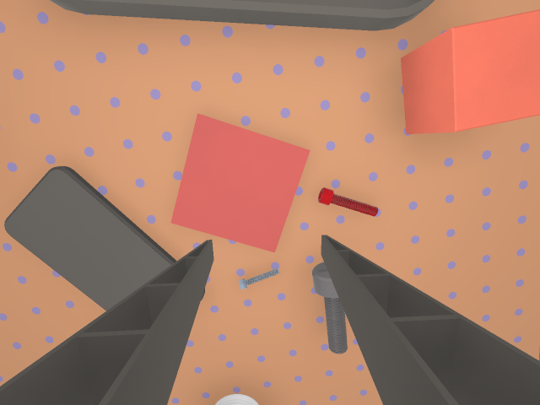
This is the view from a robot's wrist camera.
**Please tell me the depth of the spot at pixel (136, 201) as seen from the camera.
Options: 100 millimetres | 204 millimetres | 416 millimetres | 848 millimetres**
204 millimetres

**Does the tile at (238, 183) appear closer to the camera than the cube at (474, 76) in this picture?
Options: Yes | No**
No

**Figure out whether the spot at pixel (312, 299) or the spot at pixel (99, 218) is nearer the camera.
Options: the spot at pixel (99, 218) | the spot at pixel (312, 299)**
the spot at pixel (99, 218)

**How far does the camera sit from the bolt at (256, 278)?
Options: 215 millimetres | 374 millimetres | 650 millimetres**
215 millimetres

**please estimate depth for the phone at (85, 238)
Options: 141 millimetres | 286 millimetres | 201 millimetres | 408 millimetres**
201 millimetres

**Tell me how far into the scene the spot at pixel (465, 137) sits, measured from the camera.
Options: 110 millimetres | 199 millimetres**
199 millimetres

